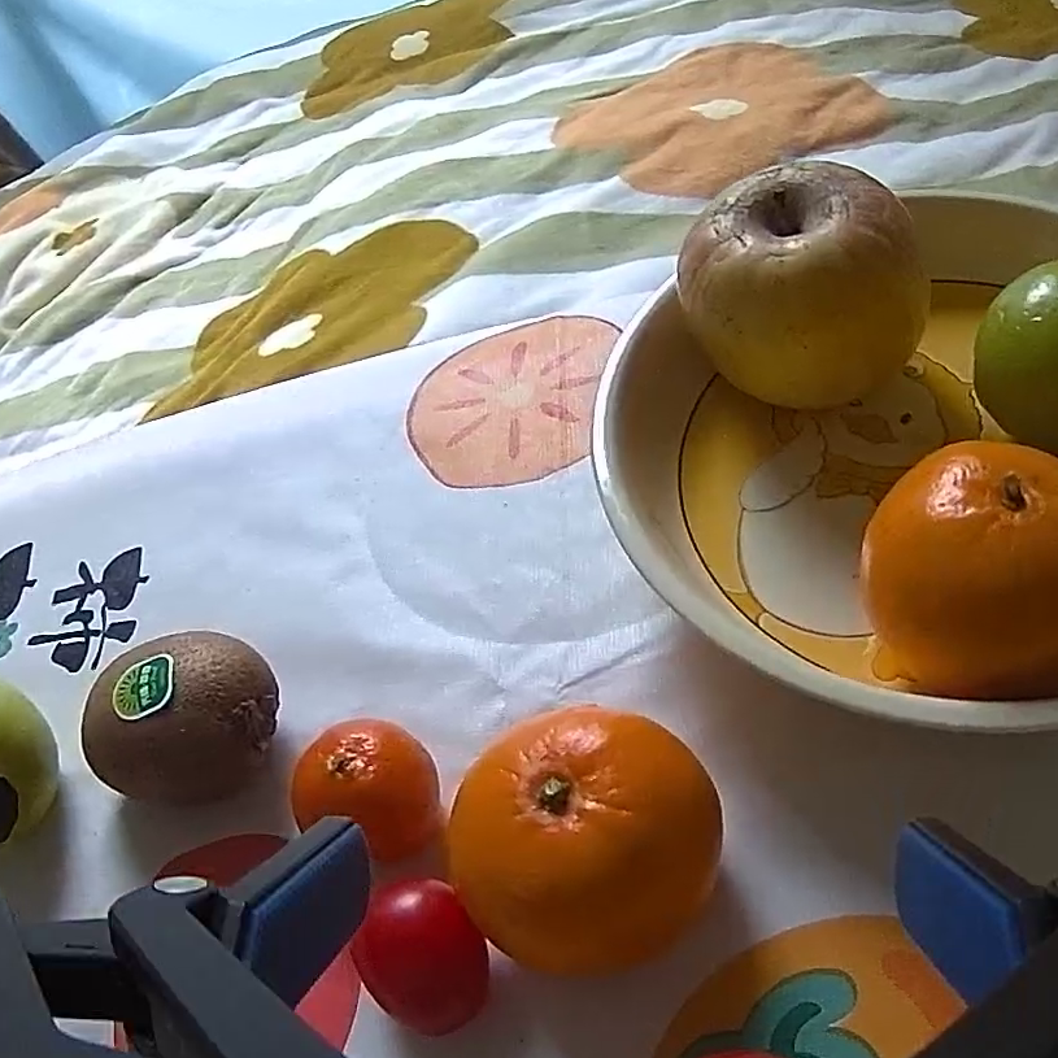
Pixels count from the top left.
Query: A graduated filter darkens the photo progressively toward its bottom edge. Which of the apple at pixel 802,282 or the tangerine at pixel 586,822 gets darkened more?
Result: the tangerine
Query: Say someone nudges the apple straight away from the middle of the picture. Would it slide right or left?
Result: right
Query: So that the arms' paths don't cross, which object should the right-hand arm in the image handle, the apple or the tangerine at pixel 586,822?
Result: the apple
